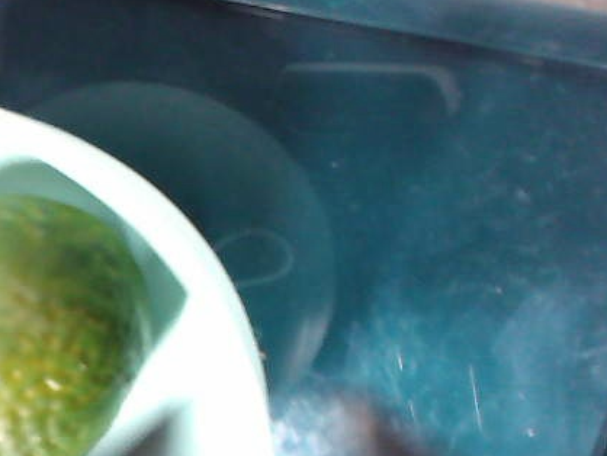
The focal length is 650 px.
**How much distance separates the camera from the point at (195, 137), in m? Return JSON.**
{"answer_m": 0.142}

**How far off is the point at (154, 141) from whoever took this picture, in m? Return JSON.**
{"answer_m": 0.143}

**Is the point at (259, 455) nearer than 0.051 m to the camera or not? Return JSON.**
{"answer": false}

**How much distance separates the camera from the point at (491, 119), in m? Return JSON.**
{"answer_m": 0.135}

